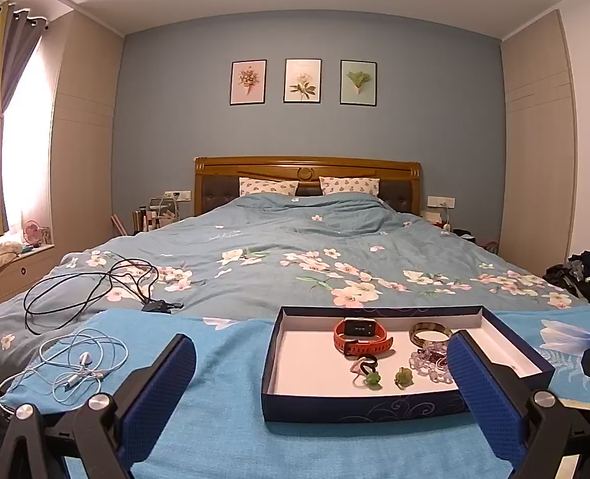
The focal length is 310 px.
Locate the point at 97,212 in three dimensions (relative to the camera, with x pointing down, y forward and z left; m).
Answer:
(-0.257, 2.407, 1.805)

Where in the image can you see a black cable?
(90, 290)

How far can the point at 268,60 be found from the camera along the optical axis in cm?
228.2

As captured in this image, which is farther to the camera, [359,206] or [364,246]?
[359,206]

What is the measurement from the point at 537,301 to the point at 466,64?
2425 mm

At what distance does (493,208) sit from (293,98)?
197.8 centimetres

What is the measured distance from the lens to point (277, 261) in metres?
0.83

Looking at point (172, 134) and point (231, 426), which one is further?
point (172, 134)

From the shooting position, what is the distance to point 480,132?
2.24 metres

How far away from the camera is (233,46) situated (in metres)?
2.28

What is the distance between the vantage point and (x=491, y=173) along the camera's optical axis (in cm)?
230.0

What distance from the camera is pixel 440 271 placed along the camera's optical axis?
3.238 ft

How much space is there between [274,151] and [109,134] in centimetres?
162.8

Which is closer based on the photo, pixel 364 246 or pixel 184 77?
pixel 364 246

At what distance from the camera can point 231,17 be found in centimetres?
222.2

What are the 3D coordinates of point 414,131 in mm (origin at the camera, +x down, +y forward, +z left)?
(-894, 2301, -962)

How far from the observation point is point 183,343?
0.343 feet

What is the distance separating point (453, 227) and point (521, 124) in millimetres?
1113
